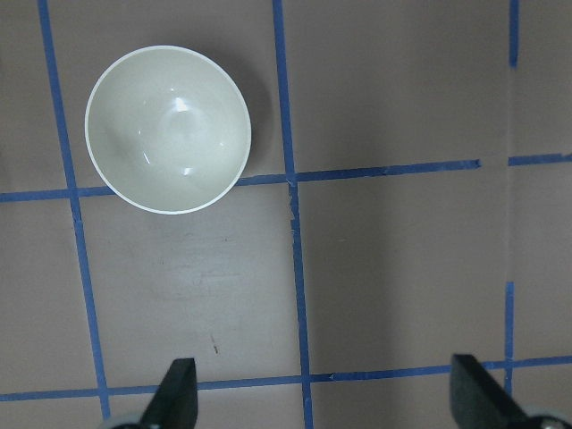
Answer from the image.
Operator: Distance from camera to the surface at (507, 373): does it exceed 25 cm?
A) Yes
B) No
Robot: A
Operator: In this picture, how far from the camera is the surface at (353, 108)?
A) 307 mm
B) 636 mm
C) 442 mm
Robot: C
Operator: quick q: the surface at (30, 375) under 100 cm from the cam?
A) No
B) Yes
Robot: B
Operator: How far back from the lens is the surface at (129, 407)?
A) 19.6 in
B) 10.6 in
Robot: A
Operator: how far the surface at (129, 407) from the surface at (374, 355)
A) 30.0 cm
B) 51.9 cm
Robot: A
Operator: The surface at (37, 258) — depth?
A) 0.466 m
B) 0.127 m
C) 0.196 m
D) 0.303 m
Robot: A
